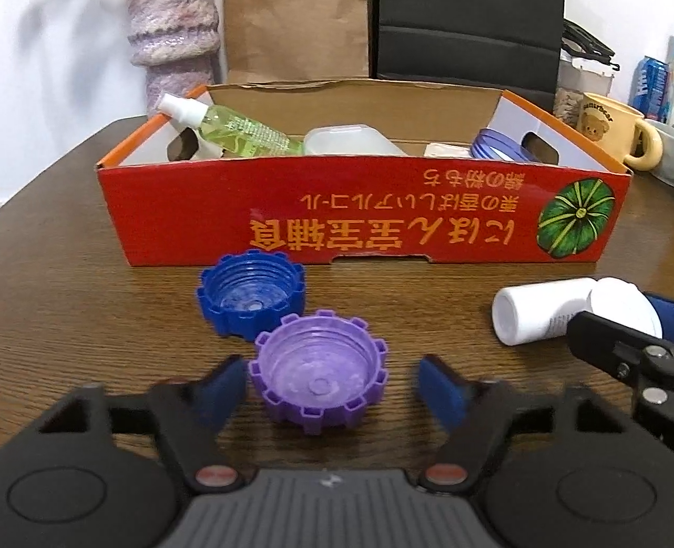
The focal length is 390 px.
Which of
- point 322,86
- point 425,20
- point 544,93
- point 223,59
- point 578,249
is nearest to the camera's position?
point 578,249

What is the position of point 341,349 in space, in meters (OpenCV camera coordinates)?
(0.002, 0.031, 0.161)

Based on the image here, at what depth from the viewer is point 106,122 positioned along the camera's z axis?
23.45 inches

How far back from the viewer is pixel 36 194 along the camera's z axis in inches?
13.38

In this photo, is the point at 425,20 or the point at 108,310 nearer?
the point at 108,310

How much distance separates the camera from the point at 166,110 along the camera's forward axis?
0.878 ft

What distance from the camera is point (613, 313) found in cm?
13.5

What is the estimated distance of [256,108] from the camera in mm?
387

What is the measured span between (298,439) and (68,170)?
440mm

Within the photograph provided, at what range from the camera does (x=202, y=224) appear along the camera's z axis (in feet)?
0.696

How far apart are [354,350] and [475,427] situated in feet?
0.282

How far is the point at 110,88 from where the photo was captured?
1.827ft

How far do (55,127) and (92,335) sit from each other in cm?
66.9

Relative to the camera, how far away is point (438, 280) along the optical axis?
0.736 feet

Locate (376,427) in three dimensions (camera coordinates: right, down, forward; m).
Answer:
(0.016, 0.062, 0.150)

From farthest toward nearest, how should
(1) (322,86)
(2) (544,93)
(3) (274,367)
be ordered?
(2) (544,93) > (1) (322,86) > (3) (274,367)

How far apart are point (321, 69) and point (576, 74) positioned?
370mm

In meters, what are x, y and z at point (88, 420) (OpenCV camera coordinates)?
(-0.060, 0.036, 0.076)

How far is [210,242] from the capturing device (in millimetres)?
221

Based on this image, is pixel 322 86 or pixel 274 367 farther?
pixel 322 86

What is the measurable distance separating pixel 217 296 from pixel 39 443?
13.9cm

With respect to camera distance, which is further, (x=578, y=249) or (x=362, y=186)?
(x=578, y=249)

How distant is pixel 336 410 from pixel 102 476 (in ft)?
0.304
